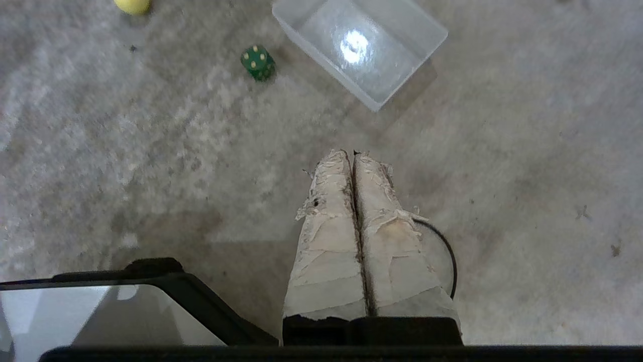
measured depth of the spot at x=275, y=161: 24.6 in
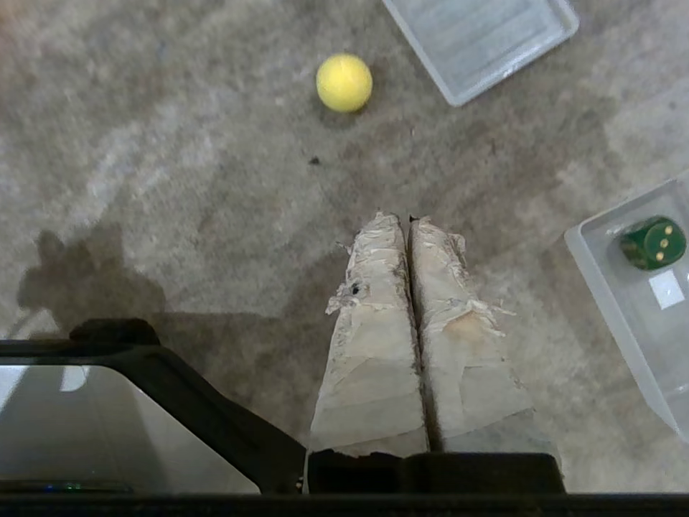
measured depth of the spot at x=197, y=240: 23.9 in
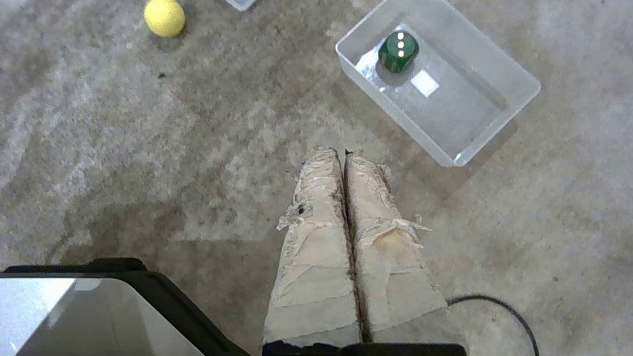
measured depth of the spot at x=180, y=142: 25.7 in
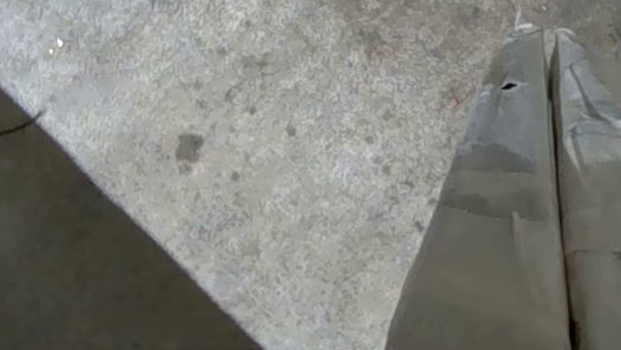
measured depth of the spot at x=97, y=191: 23.4 in
